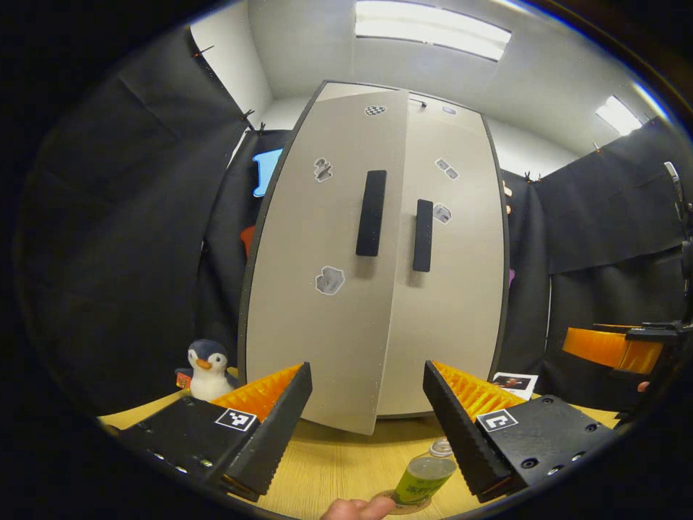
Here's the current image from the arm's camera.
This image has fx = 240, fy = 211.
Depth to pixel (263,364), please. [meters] 0.437 m
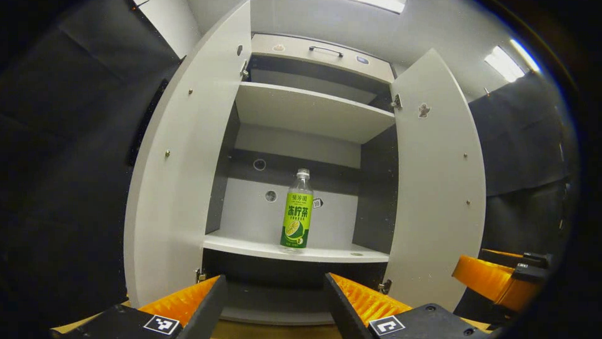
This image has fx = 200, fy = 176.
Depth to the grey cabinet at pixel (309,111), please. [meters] 0.593 m
